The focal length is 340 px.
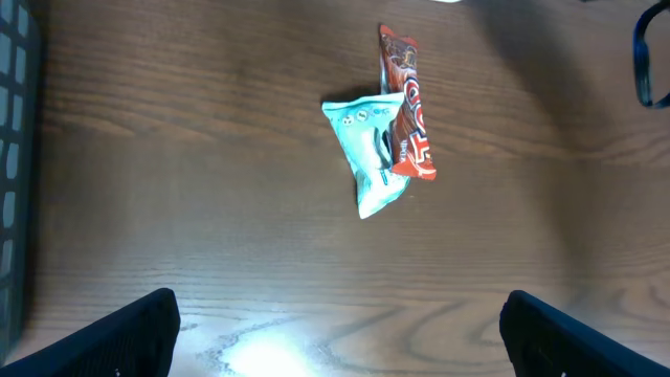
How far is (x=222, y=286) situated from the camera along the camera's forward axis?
339mm

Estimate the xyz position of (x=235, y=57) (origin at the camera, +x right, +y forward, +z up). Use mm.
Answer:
(-105, 345, 134)

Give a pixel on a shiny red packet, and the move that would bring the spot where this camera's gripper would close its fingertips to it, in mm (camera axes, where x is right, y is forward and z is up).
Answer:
(411, 115), offset (78, 259, 110)

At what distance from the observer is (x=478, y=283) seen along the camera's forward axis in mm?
419

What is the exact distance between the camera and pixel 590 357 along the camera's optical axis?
0.062 metres

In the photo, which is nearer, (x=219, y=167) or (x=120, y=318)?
(x=120, y=318)

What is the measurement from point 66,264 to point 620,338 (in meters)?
0.685

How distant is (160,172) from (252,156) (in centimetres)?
8.8

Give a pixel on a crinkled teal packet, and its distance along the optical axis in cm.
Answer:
(365, 152), 34.2 cm

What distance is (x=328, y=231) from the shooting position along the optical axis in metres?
0.369

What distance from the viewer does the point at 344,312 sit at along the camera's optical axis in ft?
1.221

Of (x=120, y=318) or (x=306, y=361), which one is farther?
(x=306, y=361)

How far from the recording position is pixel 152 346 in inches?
3.34

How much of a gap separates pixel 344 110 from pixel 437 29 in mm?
167

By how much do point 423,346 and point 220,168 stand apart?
0.304 m

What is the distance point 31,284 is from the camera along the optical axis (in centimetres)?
29.5

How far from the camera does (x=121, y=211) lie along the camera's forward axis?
316mm

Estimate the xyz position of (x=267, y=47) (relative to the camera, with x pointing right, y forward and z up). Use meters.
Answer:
(-0.074, 0.354, 0.148)
